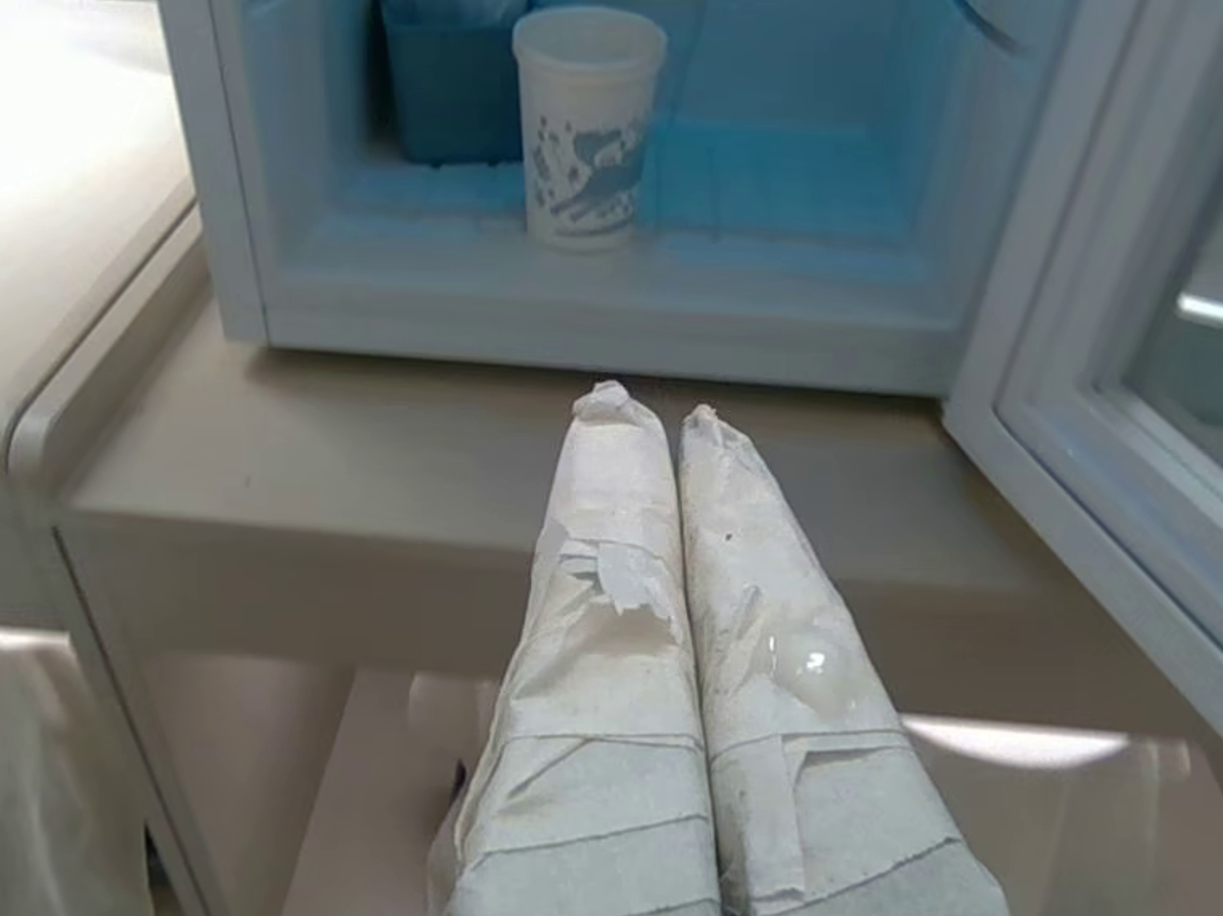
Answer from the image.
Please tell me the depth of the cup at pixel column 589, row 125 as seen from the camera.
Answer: 466 millimeters
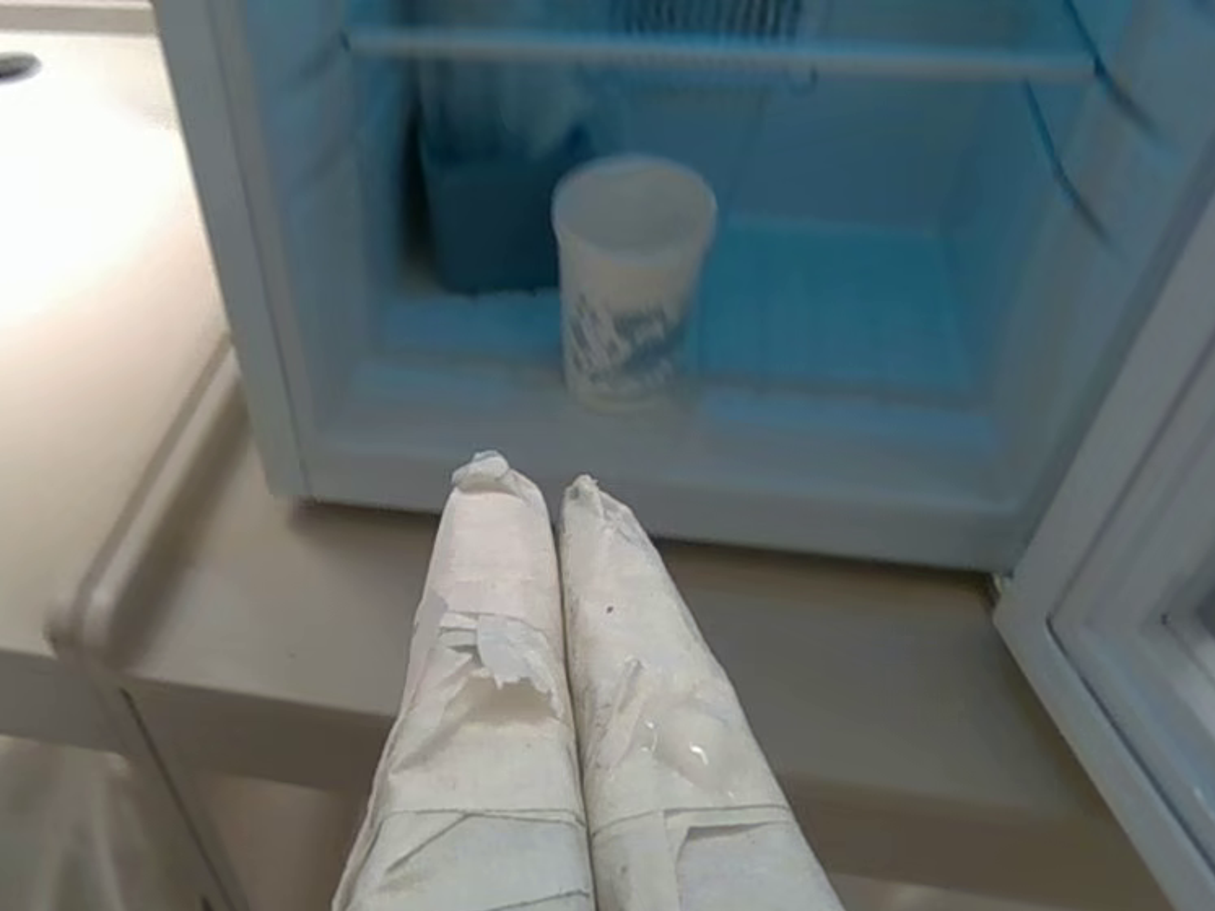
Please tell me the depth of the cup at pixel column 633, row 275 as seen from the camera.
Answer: 441 millimeters
